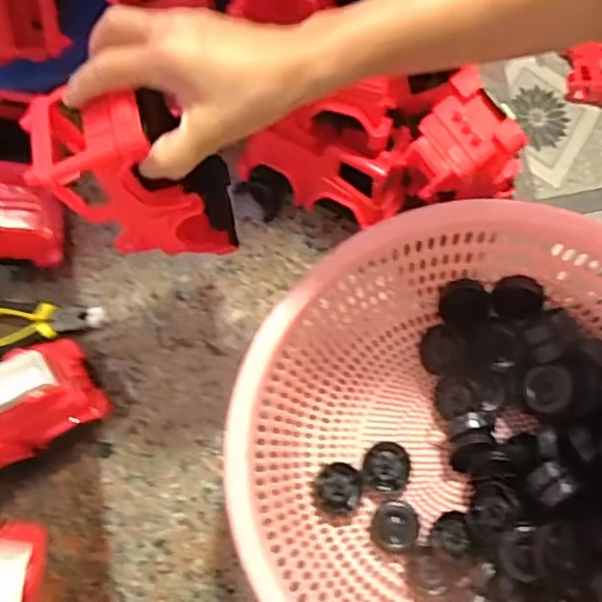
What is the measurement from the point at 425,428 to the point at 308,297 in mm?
193

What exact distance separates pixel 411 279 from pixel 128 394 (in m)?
0.296

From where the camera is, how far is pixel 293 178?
616 millimetres

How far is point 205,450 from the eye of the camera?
610 mm

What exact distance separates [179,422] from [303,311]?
196 millimetres

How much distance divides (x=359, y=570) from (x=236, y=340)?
246mm

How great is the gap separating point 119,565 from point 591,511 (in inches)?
16.76

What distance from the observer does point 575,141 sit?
53.11 inches

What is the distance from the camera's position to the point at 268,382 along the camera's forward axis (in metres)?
0.506

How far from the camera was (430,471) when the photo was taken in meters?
0.585

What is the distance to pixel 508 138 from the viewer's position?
49.9 centimetres

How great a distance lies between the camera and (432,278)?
577 mm

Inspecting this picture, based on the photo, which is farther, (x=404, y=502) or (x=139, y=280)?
(x=139, y=280)

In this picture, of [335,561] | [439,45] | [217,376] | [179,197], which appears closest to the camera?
[439,45]

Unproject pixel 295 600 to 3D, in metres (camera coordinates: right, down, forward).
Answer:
(-0.004, 0.223, 0.462)

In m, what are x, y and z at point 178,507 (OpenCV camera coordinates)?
(-0.115, 0.195, 0.597)

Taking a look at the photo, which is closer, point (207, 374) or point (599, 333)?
point (599, 333)

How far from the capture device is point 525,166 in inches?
51.80

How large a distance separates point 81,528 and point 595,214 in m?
1.137

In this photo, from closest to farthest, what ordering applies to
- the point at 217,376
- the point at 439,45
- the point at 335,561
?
the point at 439,45
the point at 335,561
the point at 217,376

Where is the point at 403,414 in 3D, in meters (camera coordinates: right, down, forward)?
(0.099, 0.109, 0.598)

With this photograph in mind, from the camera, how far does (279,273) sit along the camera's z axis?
646 millimetres

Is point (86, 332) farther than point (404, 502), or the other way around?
point (86, 332)
